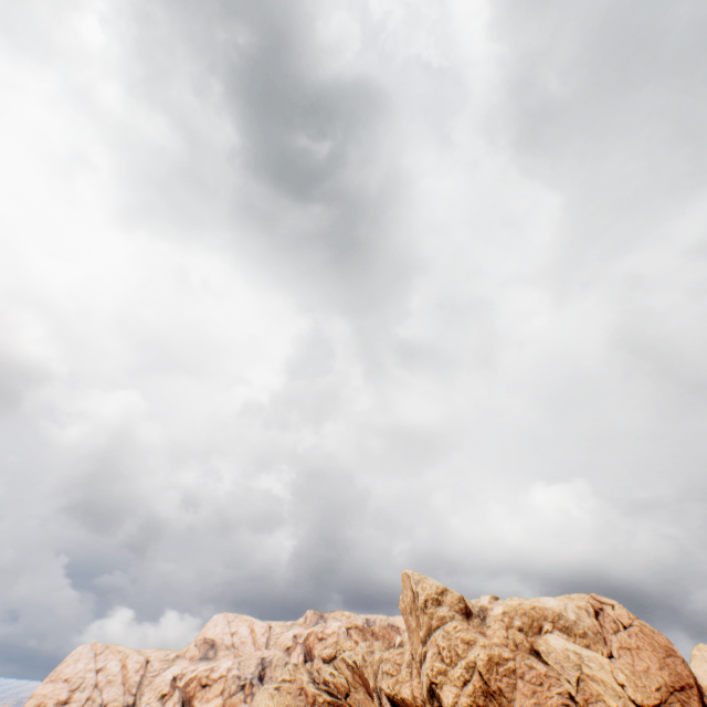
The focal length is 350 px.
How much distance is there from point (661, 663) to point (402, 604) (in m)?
41.8

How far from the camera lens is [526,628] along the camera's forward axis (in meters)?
62.7

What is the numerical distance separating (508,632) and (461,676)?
14794 mm

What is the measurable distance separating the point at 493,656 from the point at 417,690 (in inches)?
965

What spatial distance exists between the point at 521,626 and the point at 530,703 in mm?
15528

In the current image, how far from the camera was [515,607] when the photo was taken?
2571 inches

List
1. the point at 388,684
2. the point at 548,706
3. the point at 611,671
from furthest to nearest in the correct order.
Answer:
the point at 388,684, the point at 611,671, the point at 548,706

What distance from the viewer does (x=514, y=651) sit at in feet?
189

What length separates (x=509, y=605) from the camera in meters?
65.6

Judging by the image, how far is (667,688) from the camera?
52.2 meters

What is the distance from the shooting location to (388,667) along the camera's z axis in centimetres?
7206

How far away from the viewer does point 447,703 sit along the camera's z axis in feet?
166

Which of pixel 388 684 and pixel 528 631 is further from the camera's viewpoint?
pixel 388 684

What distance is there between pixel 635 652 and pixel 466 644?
27.3m

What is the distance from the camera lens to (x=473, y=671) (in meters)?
53.0

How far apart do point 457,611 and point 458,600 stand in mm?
1829

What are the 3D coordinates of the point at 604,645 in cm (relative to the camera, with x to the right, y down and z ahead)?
(4488, 5218, 6312)

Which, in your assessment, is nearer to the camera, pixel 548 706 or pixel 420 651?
pixel 548 706

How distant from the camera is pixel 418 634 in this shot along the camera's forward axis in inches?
2643

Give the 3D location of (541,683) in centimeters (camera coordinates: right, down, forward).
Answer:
(2697, 4722, 5062)

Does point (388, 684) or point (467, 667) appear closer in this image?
point (467, 667)

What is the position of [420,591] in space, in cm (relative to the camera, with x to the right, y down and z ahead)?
(1281, 4563, 6775)

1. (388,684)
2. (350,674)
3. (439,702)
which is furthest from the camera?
(350,674)
